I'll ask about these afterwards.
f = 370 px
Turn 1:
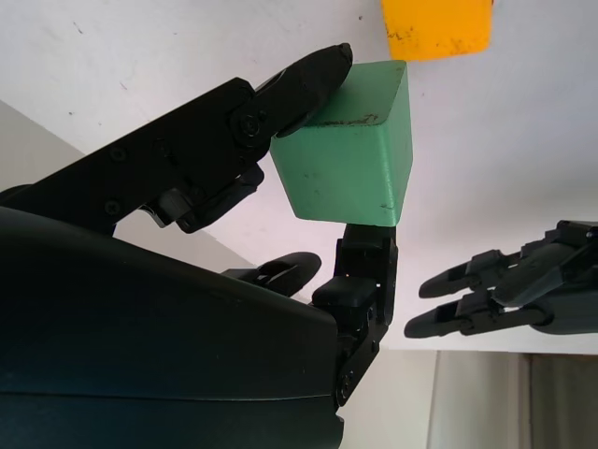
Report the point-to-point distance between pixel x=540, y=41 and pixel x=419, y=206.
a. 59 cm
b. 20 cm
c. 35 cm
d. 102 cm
b.

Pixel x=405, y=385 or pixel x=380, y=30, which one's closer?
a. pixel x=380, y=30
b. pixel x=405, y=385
a.

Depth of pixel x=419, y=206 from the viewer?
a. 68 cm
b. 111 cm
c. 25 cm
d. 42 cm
d.

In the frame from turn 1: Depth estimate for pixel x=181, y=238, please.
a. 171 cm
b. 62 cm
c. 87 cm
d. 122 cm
b.

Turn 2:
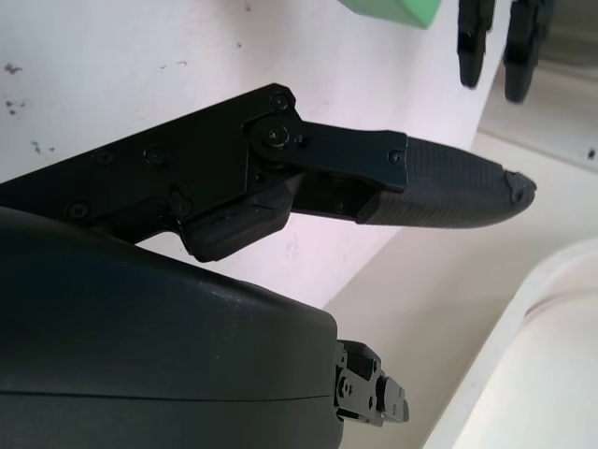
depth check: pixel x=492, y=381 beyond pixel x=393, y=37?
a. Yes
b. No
a.

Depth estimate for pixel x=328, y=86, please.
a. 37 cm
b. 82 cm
a.

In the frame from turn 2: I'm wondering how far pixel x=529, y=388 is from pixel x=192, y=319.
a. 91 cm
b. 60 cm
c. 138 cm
b.

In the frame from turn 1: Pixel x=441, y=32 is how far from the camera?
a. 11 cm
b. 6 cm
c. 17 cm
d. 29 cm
c.

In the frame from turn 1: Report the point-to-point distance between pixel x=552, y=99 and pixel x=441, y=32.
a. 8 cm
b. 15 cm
b.

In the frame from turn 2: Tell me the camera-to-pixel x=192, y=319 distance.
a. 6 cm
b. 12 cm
a.

